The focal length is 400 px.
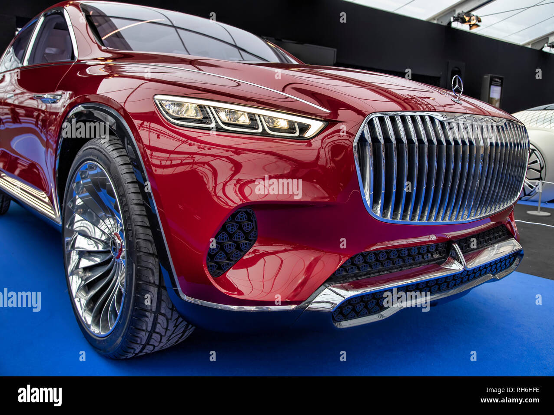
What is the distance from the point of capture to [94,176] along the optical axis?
4.79 ft

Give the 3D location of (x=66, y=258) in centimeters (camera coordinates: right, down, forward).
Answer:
(-90, 22, 171)

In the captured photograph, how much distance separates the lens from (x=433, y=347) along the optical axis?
165cm

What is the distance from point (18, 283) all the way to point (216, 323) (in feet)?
4.77

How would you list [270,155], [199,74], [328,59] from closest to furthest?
[270,155] < [199,74] < [328,59]

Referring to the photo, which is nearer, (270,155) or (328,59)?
(270,155)

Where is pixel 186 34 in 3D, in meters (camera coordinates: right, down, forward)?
(-0.47, -0.90, 2.09)

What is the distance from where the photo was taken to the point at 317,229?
3.83ft

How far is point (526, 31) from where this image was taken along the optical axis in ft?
50.0

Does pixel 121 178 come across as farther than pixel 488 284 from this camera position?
No

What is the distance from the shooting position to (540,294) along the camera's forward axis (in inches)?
87.9

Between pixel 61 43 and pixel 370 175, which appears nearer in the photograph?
pixel 370 175

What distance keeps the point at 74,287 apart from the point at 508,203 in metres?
1.89

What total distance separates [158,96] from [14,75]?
5.93 feet

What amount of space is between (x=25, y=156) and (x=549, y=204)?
5933 mm

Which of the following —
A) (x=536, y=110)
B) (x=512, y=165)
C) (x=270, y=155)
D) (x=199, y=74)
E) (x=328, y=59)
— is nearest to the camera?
(x=270, y=155)

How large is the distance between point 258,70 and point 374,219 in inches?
25.9

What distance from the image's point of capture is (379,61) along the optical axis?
11.2m

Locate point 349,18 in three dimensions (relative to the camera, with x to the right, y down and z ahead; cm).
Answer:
(188, -488, 1036)

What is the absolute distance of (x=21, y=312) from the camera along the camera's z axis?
179cm

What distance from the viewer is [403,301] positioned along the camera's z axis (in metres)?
1.33

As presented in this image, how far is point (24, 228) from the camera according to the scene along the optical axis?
10.1 feet

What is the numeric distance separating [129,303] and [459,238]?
1.18m
